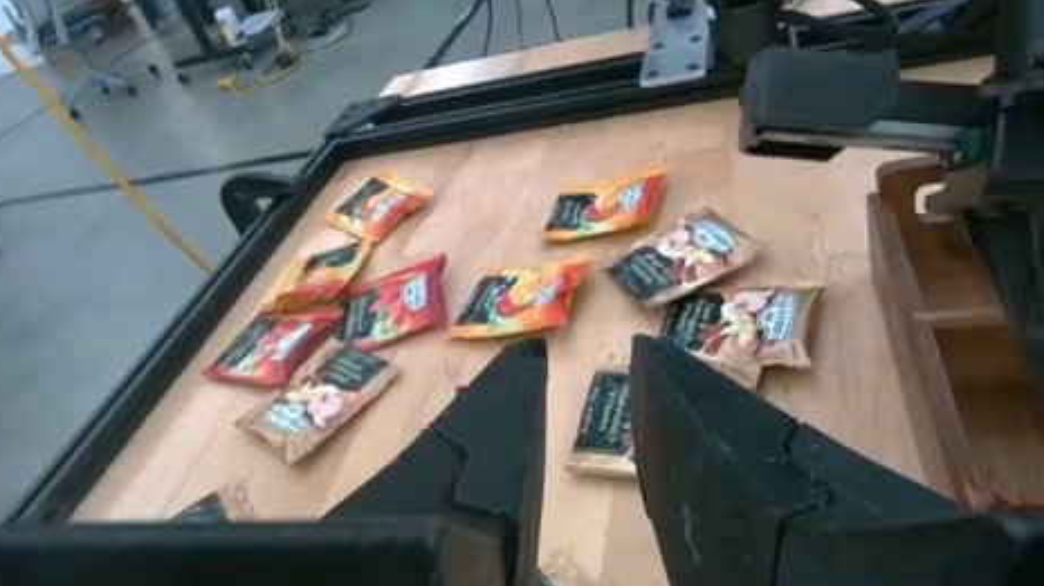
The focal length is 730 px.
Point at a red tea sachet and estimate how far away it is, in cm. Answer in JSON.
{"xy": [398, 304], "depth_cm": 44.8}
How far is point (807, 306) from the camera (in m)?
0.343
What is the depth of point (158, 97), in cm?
433.8
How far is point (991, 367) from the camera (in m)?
0.268
